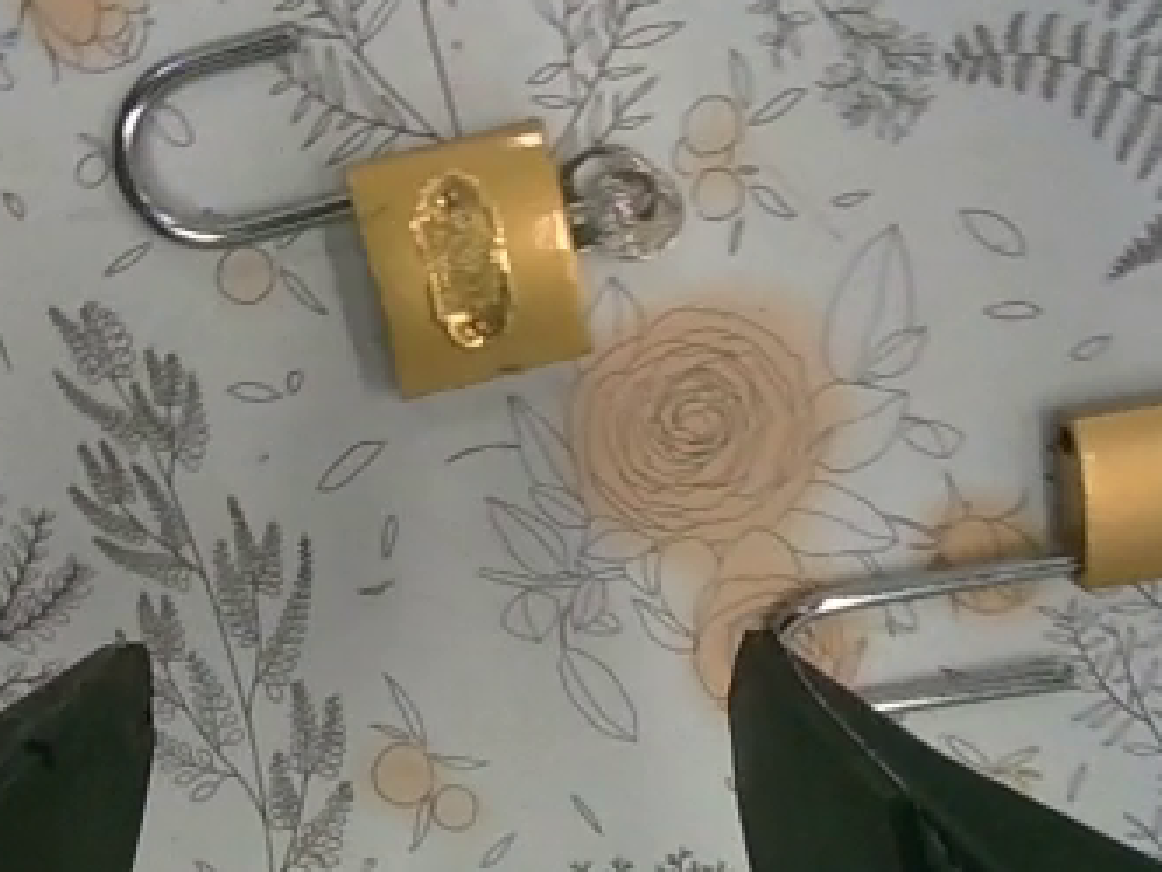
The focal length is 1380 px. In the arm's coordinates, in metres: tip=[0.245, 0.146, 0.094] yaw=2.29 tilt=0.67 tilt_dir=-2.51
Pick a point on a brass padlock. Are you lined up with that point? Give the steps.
Brass padlock: at (477, 225)
Going straight down, the gripper lands at: (413, 506)
Error right in the picture ≈ 0.010 m
Error up in the picture ≈ 0.046 m
Picture right, in the arm's axes = (cos(yaw), sin(yaw)) = (cos(2.29), sin(2.29)) = (-0.659, 0.752)
Picture up, in the arm's axes = (-sin(yaw), cos(yaw)) = (-0.752, -0.659)
Move = error right × picture right + error up × picture up = 0.010 × (-0.659, 0.752) + 0.046 × (-0.752, -0.659) = (-0.041, -0.023) m
Target = tip + move = (0.245, 0.146) + (-0.041, -0.023) = (0.204, 0.123) m
Distance to move = √((-0.041)² + (-0.023)²) = 0.047 m
Lined up (within 0.02 m)? 0.047 ≥ 0.02, so no
